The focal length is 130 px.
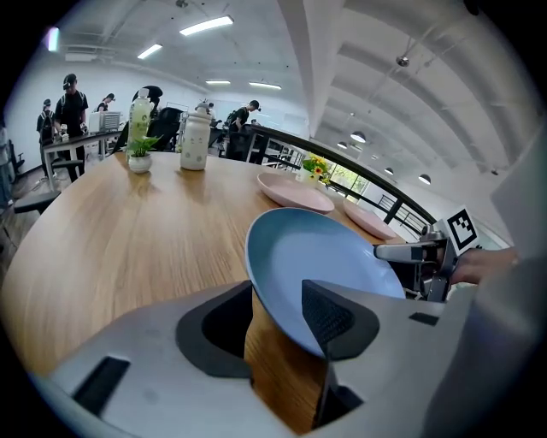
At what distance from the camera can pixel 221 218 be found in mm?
204

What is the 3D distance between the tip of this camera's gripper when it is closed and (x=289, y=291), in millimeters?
45

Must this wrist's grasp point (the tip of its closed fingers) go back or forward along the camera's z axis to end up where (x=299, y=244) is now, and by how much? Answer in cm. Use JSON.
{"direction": "forward", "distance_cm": 9.5}

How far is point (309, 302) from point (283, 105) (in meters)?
6.06

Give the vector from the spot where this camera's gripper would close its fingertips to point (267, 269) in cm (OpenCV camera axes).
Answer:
(-1.8, 0.6, 3.3)

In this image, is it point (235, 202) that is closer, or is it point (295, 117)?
point (235, 202)

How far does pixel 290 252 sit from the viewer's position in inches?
7.23

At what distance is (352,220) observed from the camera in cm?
43.4

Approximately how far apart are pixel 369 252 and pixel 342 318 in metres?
0.19

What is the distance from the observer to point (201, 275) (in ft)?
0.38

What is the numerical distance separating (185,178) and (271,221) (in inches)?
10.28

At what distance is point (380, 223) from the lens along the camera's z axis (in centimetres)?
48.1

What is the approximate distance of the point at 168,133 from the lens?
3.413 feet

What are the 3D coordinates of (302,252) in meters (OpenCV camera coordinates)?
(0.040, 0.053, 0.192)

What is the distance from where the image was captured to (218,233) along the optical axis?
175 millimetres

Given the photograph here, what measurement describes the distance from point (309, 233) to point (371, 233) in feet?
1.02

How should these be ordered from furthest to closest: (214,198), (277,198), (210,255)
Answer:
(277,198), (214,198), (210,255)

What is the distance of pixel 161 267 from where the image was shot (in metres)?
0.10

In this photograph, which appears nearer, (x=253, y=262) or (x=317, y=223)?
(x=253, y=262)

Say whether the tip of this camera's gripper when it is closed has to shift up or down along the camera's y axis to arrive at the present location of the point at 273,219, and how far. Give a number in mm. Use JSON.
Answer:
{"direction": "up", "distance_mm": 52}

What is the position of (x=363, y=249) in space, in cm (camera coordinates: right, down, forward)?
(16.4, 5.9, 21.3)

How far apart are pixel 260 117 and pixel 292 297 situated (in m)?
6.02

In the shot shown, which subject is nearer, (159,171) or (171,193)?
(171,193)

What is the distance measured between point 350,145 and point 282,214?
6.75 meters

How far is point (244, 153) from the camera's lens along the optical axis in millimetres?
1203

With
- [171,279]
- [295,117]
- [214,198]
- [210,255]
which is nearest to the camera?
[171,279]

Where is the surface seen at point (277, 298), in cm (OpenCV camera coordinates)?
(0.1, 8.2, 11.8)
